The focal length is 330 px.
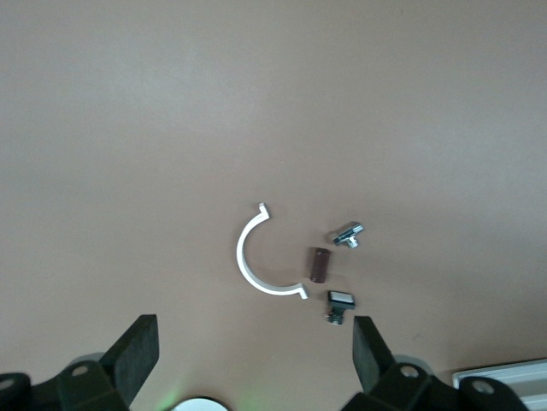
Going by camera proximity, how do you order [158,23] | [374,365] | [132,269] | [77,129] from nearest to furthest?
[374,365] → [158,23] → [77,129] → [132,269]

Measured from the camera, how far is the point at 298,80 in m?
0.575

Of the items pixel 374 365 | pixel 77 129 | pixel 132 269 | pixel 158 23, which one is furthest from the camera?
pixel 132 269

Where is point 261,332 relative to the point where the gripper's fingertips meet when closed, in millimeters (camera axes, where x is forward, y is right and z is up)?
(508, -19, -188)

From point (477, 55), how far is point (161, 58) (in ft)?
1.783

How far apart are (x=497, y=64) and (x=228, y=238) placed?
0.562m

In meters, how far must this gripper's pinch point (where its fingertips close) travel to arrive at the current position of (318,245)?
0.477

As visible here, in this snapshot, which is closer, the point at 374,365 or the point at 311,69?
the point at 374,365

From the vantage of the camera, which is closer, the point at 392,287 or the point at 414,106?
the point at 414,106

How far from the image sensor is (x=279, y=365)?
0.686m

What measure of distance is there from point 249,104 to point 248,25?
131 millimetres

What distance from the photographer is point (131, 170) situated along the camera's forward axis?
2.020ft

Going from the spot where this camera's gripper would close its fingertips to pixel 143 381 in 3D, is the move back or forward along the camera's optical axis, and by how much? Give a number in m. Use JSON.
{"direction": "back", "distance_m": 0.028}

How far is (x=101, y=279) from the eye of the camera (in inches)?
26.00

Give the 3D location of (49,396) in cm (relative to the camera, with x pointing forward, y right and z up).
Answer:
(10.1, -7.0, -5.8)

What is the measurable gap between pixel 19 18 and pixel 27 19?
0.56 inches

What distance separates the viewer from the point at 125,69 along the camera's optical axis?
580 mm

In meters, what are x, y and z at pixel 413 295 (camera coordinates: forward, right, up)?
(0.647, 0.269, -0.170)

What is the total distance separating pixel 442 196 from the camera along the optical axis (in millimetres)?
608

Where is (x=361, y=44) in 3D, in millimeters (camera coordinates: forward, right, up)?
(561, 146, 281)

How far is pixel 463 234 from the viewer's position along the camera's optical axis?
0.620 meters

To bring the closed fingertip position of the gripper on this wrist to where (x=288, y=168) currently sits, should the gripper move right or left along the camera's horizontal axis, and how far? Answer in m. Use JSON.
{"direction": "right", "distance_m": 0.033}

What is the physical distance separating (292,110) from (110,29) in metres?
0.344

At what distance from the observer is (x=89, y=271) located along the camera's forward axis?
65.7cm

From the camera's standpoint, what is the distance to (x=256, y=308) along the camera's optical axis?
2.174 ft

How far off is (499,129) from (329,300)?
43.3 cm

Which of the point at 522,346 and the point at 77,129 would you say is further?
the point at 522,346
